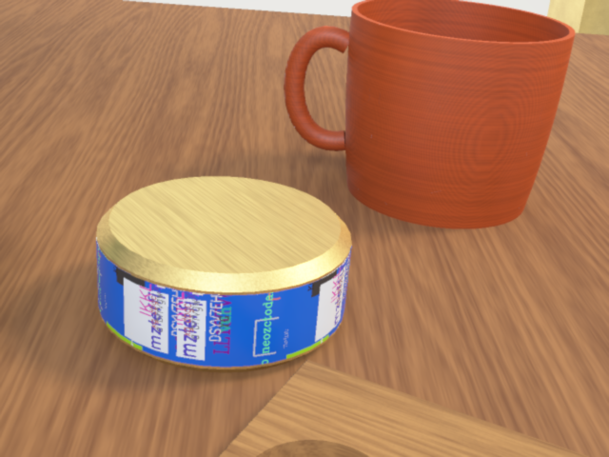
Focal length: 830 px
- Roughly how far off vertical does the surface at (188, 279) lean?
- Around 45°
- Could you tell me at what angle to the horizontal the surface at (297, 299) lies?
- Around 90°
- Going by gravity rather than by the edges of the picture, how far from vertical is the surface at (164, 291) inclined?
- Around 1°
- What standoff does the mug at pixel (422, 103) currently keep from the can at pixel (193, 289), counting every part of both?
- Around 2.6 in
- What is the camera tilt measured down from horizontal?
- Around 25°
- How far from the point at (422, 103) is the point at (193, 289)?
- Around 5.9 in
